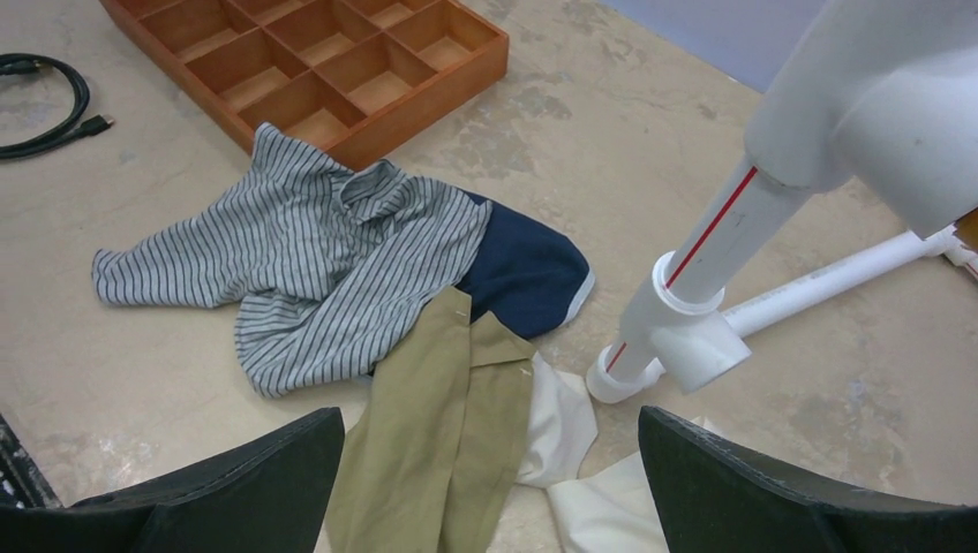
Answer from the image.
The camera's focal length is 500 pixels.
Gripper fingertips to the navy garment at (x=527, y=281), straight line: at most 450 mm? yes
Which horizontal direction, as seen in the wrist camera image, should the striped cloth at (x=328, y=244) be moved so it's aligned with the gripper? right
